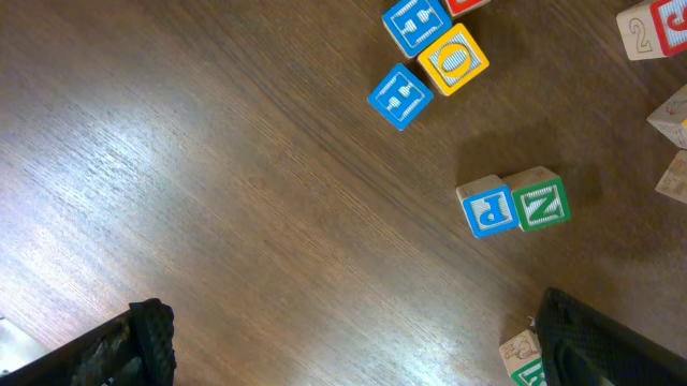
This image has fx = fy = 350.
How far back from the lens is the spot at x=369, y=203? 271 millimetres or so.
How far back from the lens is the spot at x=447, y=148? 249 millimetres or so.
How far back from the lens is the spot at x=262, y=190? 283 millimetres or so.
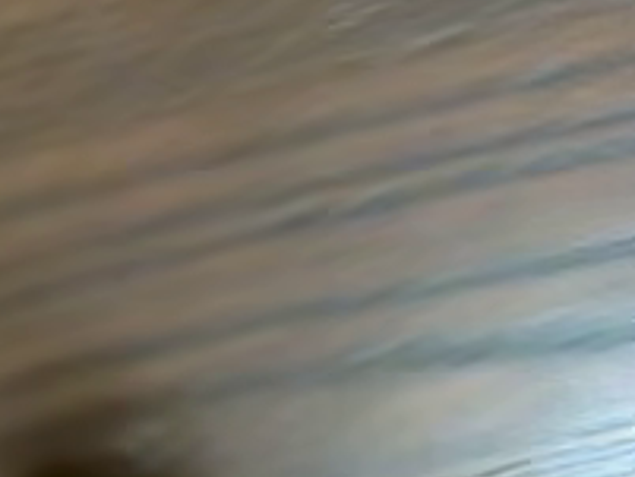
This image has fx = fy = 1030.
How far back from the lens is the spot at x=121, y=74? 99 millimetres or so.
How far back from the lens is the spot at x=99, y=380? 101 millimetres or so.
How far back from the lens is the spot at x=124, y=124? 100 millimetres or so.
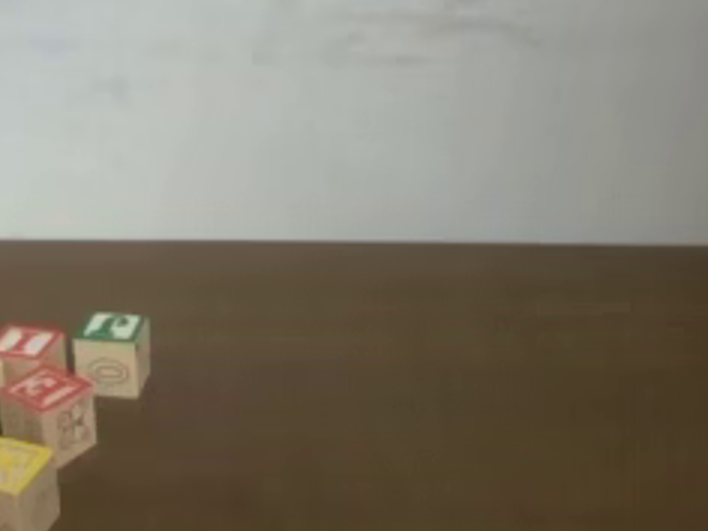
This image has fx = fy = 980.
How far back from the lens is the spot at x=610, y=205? 646 millimetres or so.
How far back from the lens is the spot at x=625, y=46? 605 millimetres or so.
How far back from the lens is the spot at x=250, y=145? 607 millimetres or so.
